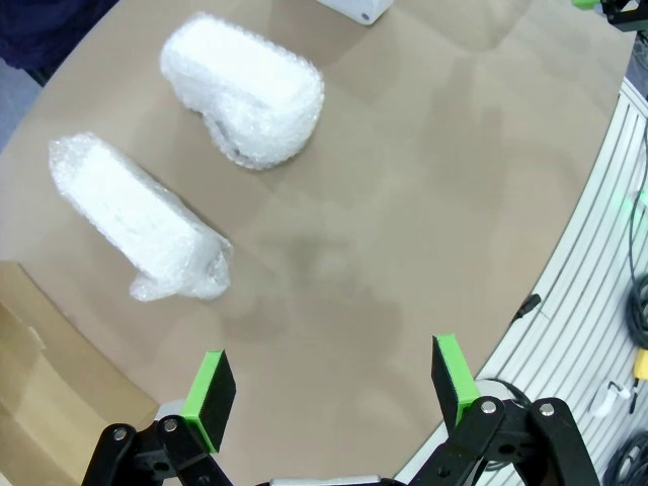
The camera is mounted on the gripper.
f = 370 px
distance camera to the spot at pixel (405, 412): 0.331 metres
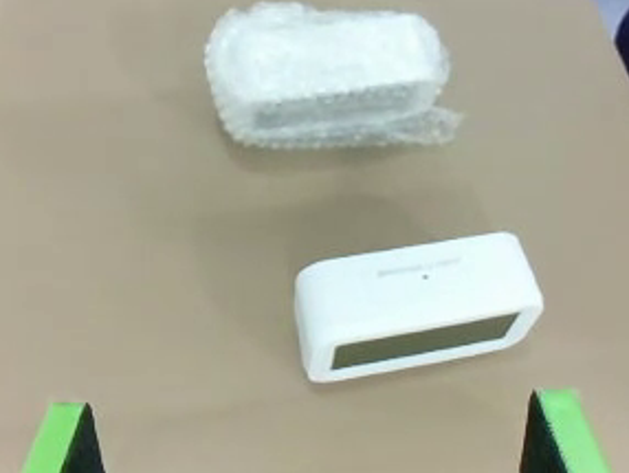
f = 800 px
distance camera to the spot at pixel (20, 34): 0.592 metres
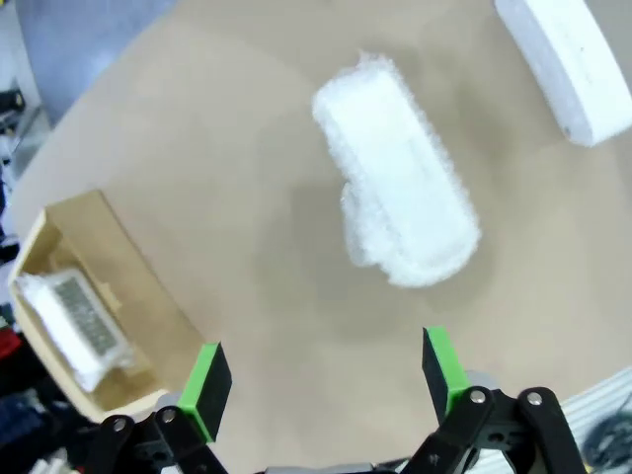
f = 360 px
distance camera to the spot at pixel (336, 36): 0.273 metres
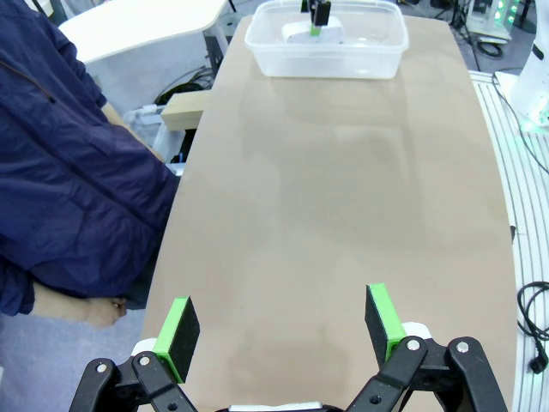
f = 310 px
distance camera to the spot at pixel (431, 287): 0.415 metres
